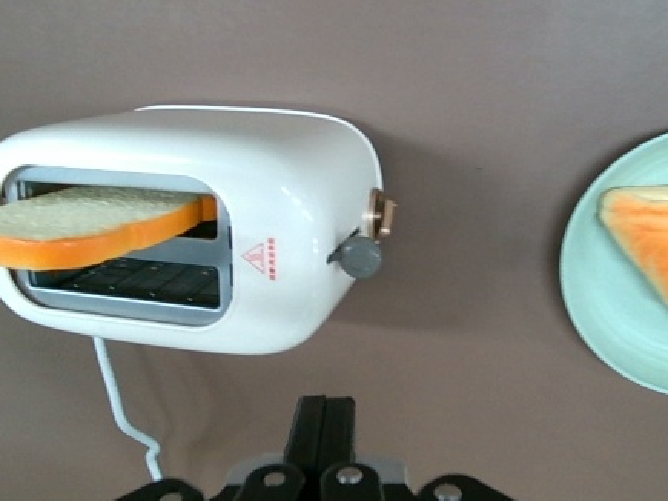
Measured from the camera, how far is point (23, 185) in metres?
0.36

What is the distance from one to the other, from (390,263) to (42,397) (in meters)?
0.39

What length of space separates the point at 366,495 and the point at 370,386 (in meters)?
0.41

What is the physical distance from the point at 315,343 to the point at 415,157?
18.2 cm

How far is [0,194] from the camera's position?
36.2 centimetres

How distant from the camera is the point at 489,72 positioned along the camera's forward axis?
409mm

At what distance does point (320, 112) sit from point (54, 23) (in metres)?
0.24

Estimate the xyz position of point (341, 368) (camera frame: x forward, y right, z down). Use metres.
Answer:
(0.513, 0.007, 0.100)

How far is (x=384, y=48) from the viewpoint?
1.392ft

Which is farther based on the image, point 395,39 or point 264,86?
point 264,86

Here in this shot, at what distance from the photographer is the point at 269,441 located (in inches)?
21.87

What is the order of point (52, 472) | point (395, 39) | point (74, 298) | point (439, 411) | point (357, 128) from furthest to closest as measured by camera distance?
point (52, 472) → point (439, 411) → point (357, 128) → point (395, 39) → point (74, 298)

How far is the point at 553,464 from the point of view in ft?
1.58

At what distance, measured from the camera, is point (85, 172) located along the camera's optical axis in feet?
1.12

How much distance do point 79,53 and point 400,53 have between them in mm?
271

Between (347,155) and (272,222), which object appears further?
(347,155)

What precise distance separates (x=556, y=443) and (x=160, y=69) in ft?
1.45

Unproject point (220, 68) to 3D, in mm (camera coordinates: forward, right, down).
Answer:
(464, -89, -144)

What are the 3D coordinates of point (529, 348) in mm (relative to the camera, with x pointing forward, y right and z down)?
(460, 153, 76)

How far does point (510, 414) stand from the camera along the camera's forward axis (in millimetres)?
481

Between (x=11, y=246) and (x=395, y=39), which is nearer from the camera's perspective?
(x=11, y=246)

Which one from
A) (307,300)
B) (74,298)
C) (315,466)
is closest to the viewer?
(315,466)

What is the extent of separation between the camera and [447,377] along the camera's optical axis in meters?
0.49
